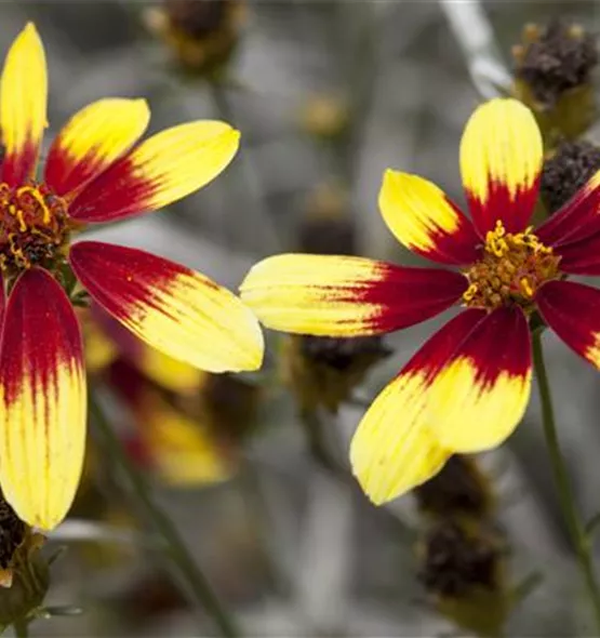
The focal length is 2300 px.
**Question:** How far apart, point to point, are the yellow disc floret at x=509, y=269 and the yellow and red striped petal at x=346, y=293 in cm? Return JSON.
**Answer:** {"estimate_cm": 1.5}

**Question:** How long is the yellow and red striped petal at x=346, y=293 in actual size in cm? Return JSON.
**Answer:** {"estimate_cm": 1.8}

**Question:** How wide is the yellow and red striped petal at x=346, y=293, for grasping purposes in cm? Return JSON.
**Answer:** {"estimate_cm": 0.7}

